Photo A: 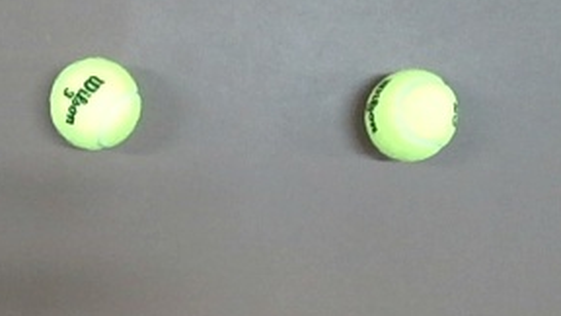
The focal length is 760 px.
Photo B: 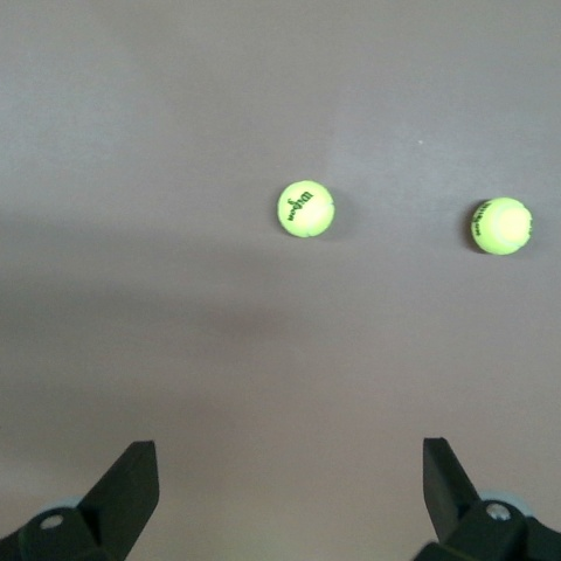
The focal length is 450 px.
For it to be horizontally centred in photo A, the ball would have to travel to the right.
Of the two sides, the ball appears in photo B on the right.
